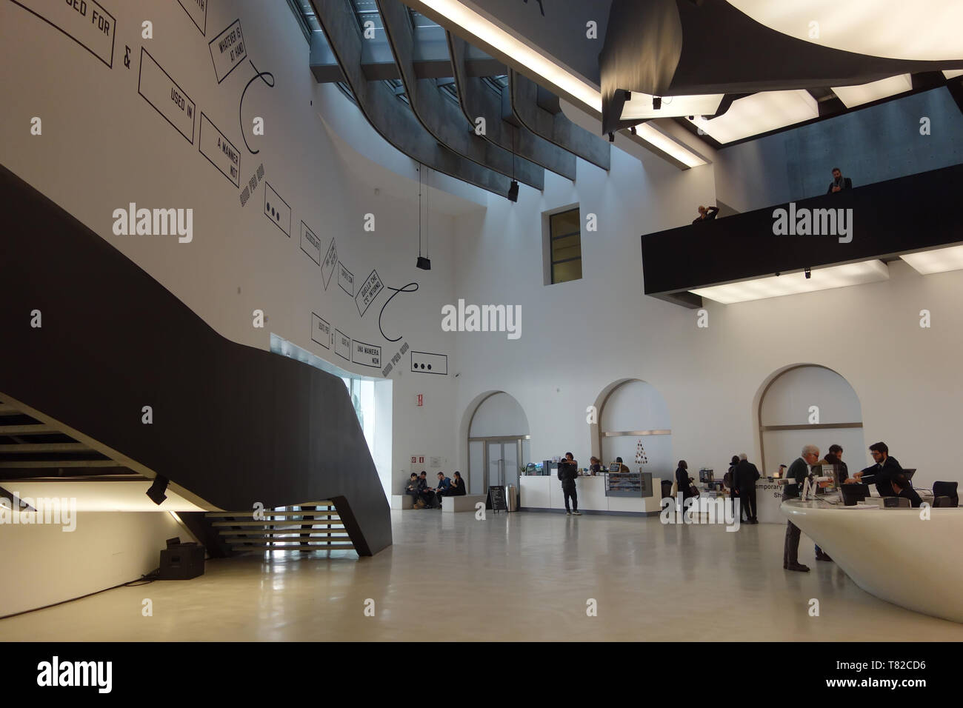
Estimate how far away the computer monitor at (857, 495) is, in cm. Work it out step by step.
Edges: (841, 494), (870, 494)
Real span ≈ 23.7 cm
Span in the image = 870 - 841 = 29 px
Focal length ≈ 660 px
Depth = focal length × real span / span in the image = 660 × 23.7 / 29 = 539.4 cm
